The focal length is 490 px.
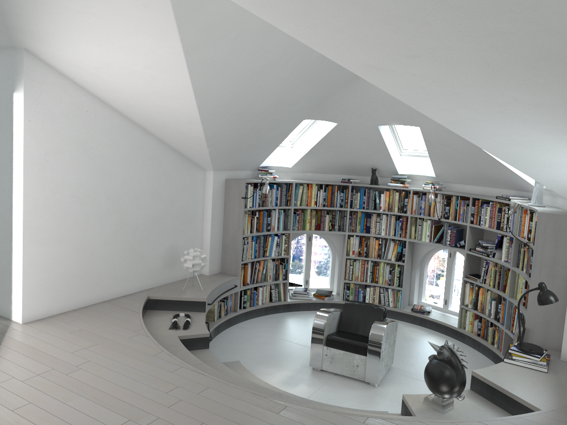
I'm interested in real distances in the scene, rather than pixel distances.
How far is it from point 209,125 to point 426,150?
3653 mm

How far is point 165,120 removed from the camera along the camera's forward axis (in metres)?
5.32

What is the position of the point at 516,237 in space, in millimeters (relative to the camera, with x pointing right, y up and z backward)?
(2771, -474, -5826)

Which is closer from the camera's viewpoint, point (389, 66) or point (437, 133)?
point (389, 66)

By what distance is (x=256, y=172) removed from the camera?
7.46 metres

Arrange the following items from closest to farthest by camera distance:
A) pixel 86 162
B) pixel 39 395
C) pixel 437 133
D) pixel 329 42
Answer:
pixel 329 42 → pixel 39 395 → pixel 86 162 → pixel 437 133

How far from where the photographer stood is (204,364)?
4.49 m

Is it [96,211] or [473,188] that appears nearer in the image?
[96,211]

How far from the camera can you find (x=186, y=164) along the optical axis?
21.2ft

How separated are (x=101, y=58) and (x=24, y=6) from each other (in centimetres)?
70

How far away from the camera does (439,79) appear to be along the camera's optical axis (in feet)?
10.4

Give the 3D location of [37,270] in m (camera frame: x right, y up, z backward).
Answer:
(-2.42, -0.71, -4.83)

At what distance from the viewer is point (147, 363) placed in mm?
4062

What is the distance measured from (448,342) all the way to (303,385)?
2565mm

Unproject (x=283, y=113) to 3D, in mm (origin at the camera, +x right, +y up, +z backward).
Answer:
(-3, 1004, -5860)

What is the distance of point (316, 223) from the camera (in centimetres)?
774

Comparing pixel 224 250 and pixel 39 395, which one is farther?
pixel 224 250

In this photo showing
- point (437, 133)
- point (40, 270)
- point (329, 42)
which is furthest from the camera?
point (437, 133)

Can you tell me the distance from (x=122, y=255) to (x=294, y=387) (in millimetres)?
2452

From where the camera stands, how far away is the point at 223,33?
375 cm

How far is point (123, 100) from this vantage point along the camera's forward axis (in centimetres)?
510

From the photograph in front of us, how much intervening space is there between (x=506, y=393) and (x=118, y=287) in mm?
4151

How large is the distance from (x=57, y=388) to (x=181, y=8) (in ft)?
9.33
